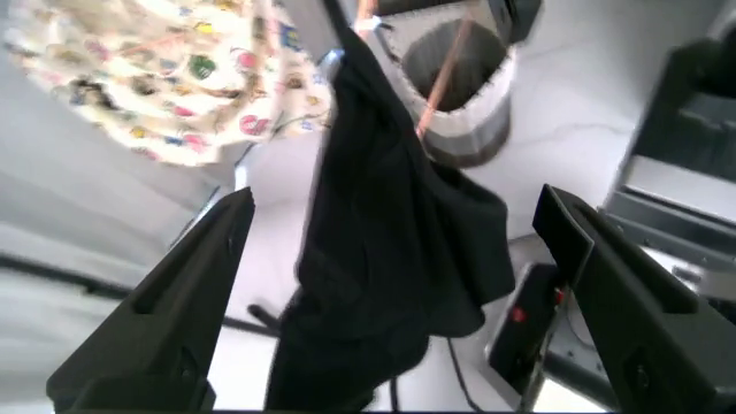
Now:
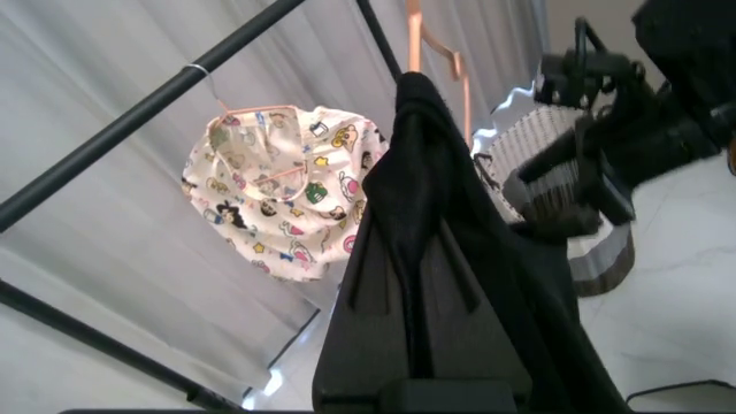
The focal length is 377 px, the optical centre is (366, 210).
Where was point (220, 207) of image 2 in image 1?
[76, 84]
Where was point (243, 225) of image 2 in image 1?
[113, 107]
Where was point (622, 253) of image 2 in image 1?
[503, 126]
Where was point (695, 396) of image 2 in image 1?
[538, 240]
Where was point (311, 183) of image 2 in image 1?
[194, 55]
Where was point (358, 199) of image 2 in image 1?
[253, 74]
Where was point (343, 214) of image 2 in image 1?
[236, 92]
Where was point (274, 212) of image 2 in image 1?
[151, 90]
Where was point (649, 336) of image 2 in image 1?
[513, 196]
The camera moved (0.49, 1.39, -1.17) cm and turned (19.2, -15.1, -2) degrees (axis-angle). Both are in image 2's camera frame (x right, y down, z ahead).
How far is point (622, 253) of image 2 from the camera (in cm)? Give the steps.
Same point in image 1: (503, 126)
Lens distortion: small
With the camera's turn undone = (503, 126) rotated by (-19.2, 15.1, 2) degrees = (629, 259)
Disparity in x = 629 - 622 = 7 px, too small to triangulate
Depth ≈ 108.9 cm
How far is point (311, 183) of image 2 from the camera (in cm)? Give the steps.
Same point in image 1: (194, 55)
Lens distortion: small
With the camera's turn undone = (194, 55) rotated by (-19.2, 15.1, 2) degrees = (314, 192)
Disparity in y = 192 - 183 = 9 px, too small to triangulate
Depth ≈ 63.6 cm
